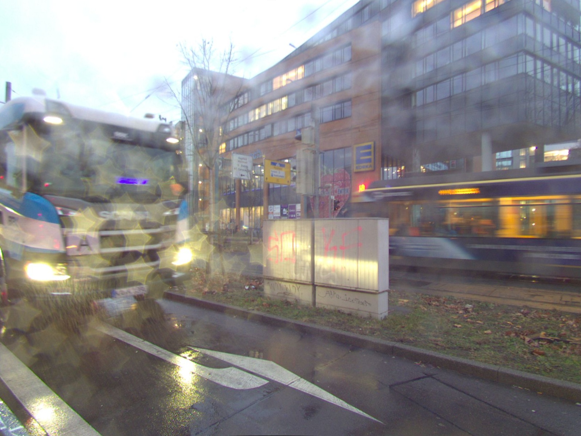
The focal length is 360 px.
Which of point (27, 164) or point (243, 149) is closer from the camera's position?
point (27, 164)

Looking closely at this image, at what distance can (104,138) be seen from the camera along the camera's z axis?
16.1 feet

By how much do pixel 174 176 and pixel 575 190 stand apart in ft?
34.1

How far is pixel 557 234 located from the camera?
10.3 metres

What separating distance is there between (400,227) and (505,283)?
3.65m

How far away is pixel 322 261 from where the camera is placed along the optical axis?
5.92m

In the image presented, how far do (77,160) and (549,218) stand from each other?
11.8 meters

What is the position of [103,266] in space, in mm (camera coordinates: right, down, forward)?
(-2556, 651, 4847)

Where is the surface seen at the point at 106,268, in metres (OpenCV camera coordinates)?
(-2.55, 0.68, 4.92)

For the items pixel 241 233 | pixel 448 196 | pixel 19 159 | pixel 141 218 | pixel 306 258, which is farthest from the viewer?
pixel 241 233

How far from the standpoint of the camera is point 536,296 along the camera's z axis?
10454 mm

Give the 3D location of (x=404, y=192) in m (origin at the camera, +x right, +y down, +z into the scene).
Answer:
(3.98, -0.89, 12.90)

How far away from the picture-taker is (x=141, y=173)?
662cm

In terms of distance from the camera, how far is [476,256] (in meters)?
11.4

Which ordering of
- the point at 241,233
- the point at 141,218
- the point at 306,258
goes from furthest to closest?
1. the point at 241,233
2. the point at 306,258
3. the point at 141,218

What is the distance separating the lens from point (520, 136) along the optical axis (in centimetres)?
3573

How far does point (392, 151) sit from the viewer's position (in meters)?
42.0

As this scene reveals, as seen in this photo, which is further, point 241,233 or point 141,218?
point 241,233

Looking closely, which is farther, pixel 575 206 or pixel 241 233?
pixel 241 233

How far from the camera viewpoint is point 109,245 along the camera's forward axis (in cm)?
494

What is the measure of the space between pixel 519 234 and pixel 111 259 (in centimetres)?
1082

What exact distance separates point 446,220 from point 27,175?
11.5 meters

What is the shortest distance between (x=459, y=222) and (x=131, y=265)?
10.1 metres
